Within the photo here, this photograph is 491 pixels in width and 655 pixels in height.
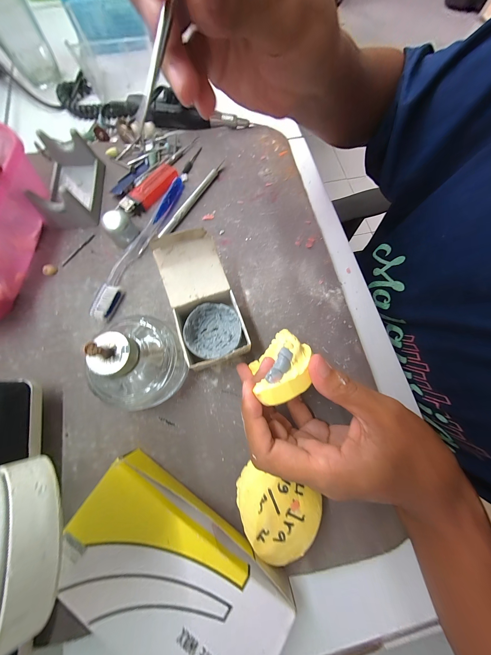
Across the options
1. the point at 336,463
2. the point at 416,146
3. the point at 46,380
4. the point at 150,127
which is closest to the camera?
the point at 336,463

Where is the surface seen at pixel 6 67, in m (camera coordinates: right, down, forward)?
(-0.339, -0.368, 0.299)

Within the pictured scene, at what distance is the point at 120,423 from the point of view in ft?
0.612

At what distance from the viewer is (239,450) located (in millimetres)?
184

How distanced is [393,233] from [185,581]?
376 mm

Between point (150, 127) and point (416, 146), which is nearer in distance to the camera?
point (416, 146)

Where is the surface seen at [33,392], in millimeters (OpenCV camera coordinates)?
(-171, 53, 171)

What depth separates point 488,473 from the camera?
15.7 centimetres

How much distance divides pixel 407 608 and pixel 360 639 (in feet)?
0.146

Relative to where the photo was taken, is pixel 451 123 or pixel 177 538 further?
pixel 451 123

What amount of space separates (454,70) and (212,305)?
1.018 ft

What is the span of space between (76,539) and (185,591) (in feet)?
0.256

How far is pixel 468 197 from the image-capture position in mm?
178

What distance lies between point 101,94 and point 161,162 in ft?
0.530

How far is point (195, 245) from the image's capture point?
7.25 inches

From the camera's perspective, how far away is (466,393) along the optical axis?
0.158 meters

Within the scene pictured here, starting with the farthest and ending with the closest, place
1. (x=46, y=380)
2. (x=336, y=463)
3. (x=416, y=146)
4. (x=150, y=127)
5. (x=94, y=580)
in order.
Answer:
(x=150, y=127) → (x=416, y=146) → (x=46, y=380) → (x=94, y=580) → (x=336, y=463)

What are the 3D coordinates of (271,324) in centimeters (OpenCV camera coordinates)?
(2.7, -0.3, 21.5)

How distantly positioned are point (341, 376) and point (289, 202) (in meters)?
0.221

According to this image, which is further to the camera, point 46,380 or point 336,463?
point 46,380

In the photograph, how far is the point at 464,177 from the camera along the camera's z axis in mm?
186

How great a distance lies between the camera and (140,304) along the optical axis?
0.721 feet

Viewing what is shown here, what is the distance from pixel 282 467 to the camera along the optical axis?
117mm
